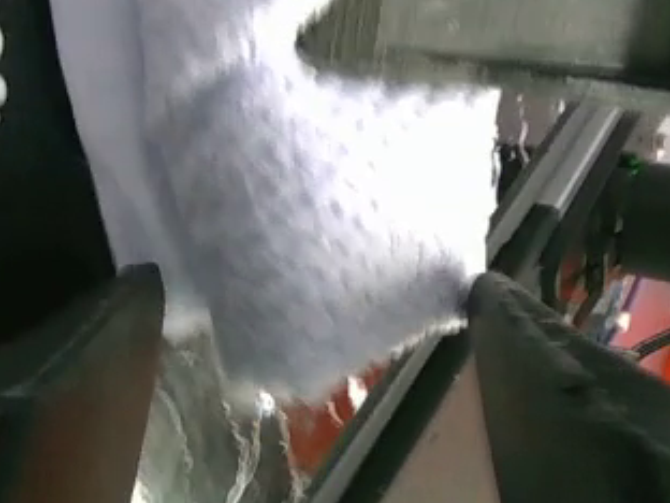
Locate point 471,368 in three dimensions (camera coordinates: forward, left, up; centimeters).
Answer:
(32.4, -5.2, -4.4)

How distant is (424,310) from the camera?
0.469 ft

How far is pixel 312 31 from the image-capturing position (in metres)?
0.119

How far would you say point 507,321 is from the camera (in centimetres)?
11.8

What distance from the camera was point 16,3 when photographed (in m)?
0.123

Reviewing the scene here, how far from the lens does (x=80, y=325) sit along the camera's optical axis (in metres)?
0.112

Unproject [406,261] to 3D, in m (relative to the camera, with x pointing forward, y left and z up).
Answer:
(0.137, -0.012, -0.001)

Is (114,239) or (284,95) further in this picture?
(114,239)

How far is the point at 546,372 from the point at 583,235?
319 mm

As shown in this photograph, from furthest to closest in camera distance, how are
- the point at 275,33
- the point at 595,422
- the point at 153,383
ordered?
the point at 153,383 → the point at 275,33 → the point at 595,422

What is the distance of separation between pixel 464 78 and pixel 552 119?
0.833ft

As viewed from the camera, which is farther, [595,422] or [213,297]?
[213,297]

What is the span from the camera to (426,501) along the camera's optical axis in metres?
0.307

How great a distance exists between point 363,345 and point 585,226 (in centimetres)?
28.9

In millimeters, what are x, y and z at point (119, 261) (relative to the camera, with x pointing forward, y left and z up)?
(147, 38, -2)

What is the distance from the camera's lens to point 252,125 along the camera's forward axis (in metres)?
0.122

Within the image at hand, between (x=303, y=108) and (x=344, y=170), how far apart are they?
12 millimetres

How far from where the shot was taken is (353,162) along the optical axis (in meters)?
0.128

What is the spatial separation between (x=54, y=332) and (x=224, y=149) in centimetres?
3.6

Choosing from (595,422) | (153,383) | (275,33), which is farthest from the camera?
(153,383)

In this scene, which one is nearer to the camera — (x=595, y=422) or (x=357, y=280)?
(x=595, y=422)

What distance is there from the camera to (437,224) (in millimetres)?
137
